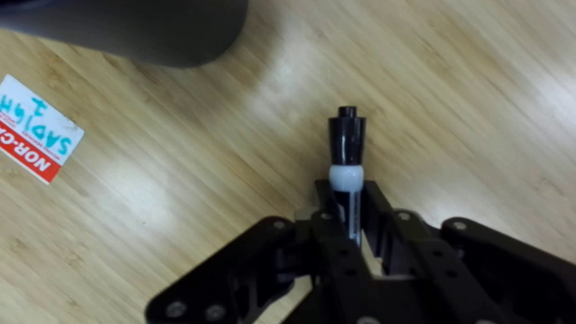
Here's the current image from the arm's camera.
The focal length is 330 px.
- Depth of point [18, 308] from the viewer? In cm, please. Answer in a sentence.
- From the lens, point [18, 308] is about 19.6 cm away.
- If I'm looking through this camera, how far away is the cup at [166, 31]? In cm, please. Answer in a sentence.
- The cup at [166, 31] has a depth from the camera of 10.3 cm.
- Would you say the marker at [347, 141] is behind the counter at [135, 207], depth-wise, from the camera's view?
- No.
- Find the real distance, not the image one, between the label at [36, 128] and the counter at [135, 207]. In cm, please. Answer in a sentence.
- Between the label at [36, 128] and the counter at [135, 207], the distance is 6.8 cm.
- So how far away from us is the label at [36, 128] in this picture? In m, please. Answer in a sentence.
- The label at [36, 128] lies at roughly 0.181 m from the camera.
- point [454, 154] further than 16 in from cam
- No.
